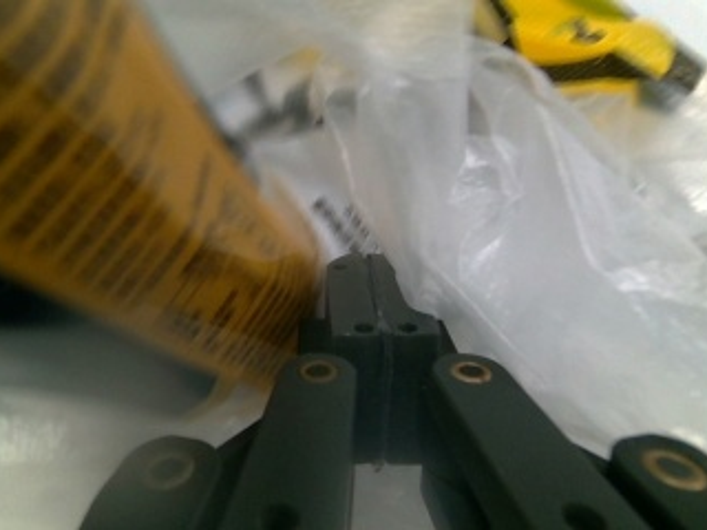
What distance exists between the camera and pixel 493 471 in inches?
2.18

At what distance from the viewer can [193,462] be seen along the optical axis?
0.053 m

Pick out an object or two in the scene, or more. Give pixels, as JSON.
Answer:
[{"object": "orange bottle", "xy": [76, 166]}, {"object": "bag", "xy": [537, 241]}, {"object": "small yellow packet", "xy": [579, 38]}]

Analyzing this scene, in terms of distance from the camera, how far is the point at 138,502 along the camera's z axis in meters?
0.048

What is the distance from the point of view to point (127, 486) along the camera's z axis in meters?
0.049
